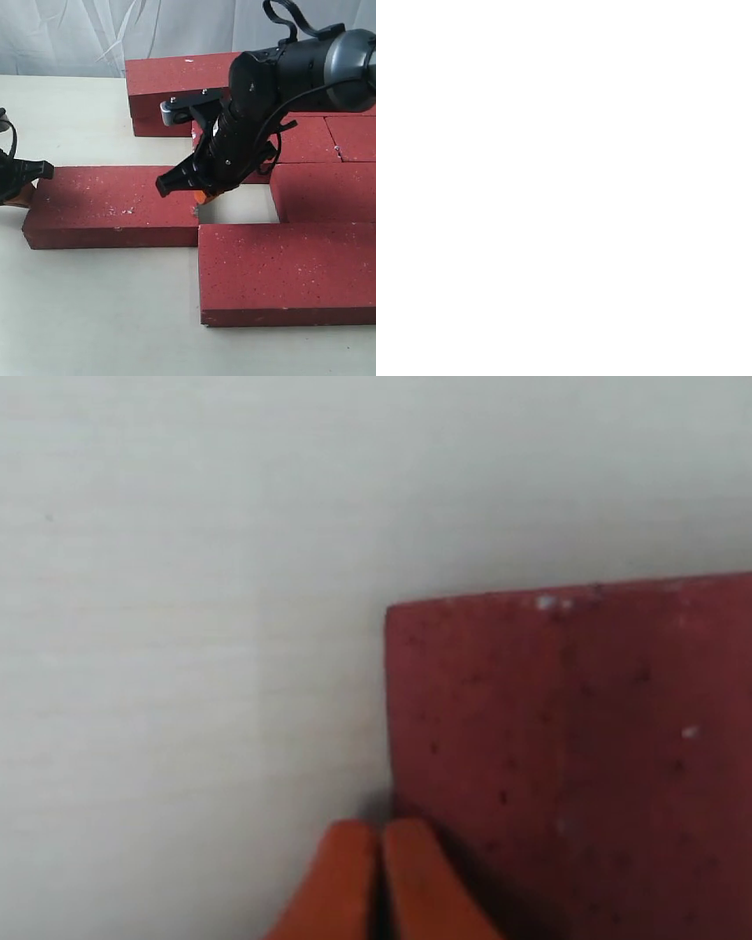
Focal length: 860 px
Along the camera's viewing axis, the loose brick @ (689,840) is 91 millimeters out.
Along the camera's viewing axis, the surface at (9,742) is 113 millimeters out.
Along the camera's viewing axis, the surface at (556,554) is 143 millimeters out.
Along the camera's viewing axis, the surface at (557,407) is 142 millimeters out.
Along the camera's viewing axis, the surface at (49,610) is 114 millimeters out.
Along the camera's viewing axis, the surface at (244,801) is 124 millimeters out.
